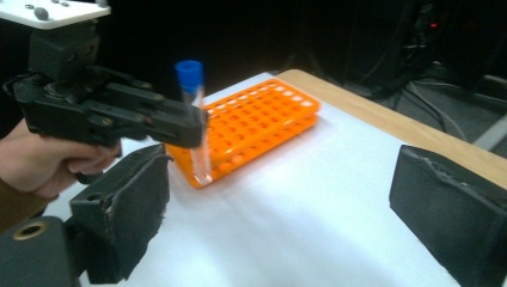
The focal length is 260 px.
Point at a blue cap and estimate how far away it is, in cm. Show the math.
Pixel: (189, 67)
Endpoints: (186, 60), (193, 86)
Size in the image = √((193 − 186)² + (86 − 60)²) = 27 px
Physical size ≈ 2.0 cm
Distance from the camera = focal length × physical size ÷ size in the image = 260 × 2.0 ÷ 27 = 19.3 cm
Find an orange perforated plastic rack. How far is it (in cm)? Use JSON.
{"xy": [263, 115], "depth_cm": 41.3}
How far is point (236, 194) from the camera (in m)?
0.352
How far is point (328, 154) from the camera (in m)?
0.399
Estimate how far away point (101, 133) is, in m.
0.184
